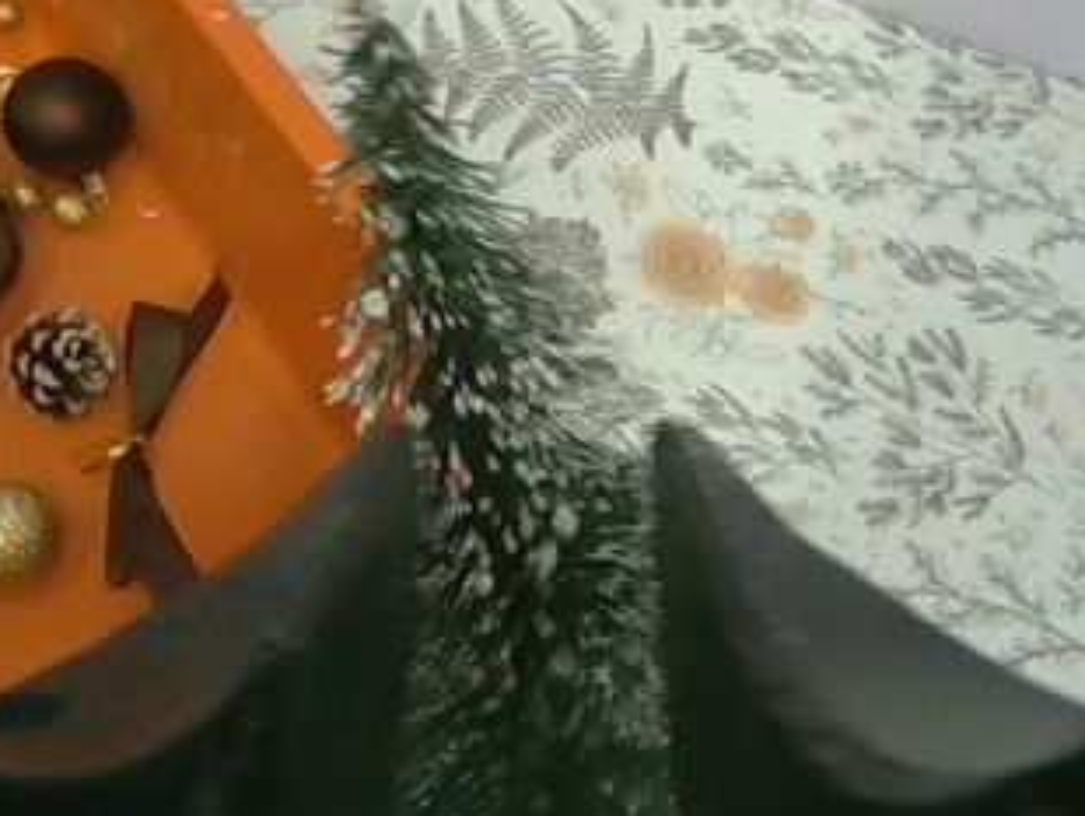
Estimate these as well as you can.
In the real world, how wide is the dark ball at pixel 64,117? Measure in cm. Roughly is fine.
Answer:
I'd estimate 5 centimetres.
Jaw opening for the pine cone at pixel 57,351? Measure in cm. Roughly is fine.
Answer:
I'd say 4 centimetres.
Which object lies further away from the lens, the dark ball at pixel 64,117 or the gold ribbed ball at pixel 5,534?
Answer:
The farther one is the dark ball.
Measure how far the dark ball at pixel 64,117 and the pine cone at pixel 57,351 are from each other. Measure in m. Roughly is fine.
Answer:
0.10 metres or so.
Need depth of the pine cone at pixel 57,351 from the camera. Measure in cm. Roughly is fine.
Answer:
The camera is 48 centimetres from the pine cone at pixel 57,351.
